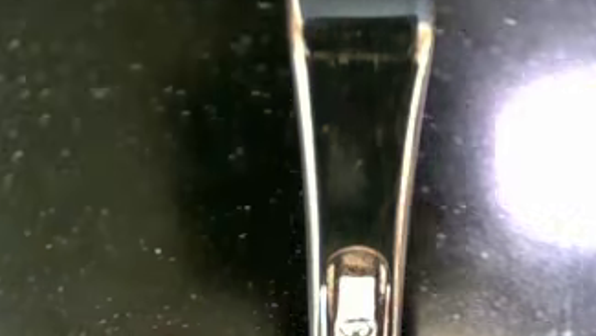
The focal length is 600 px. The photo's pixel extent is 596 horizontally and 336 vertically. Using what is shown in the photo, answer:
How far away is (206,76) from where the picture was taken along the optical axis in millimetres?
77

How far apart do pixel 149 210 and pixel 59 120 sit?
0.67 inches

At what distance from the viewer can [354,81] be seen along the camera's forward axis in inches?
3.01

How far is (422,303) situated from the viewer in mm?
89

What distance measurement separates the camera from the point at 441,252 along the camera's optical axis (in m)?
0.087

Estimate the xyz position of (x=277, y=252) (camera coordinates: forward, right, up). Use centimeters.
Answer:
(8.6, -0.3, -1.2)

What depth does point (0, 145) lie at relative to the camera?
0.085 m

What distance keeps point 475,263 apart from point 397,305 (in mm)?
14

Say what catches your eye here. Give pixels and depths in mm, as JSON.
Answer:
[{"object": "chrome steel wrench", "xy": [360, 184], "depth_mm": 81}]

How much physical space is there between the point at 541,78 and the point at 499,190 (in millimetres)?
16

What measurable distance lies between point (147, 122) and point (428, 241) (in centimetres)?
4.2

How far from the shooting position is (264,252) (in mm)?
86

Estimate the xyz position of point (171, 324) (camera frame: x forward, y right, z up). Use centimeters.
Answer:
(9.4, -2.0, -2.4)

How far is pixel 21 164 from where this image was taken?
0.086m

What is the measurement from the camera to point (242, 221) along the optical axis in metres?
0.084
